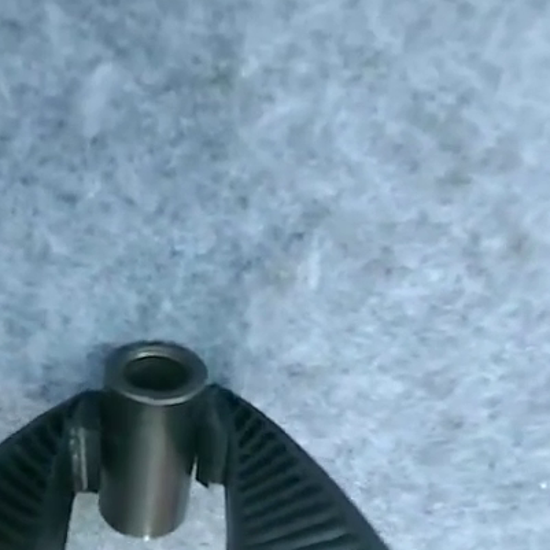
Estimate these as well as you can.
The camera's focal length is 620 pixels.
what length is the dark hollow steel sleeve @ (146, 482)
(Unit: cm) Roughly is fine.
Around 4 cm long.
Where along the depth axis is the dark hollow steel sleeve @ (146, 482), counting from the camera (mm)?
Approximately 113 mm.
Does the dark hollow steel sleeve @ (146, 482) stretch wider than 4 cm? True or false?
False.
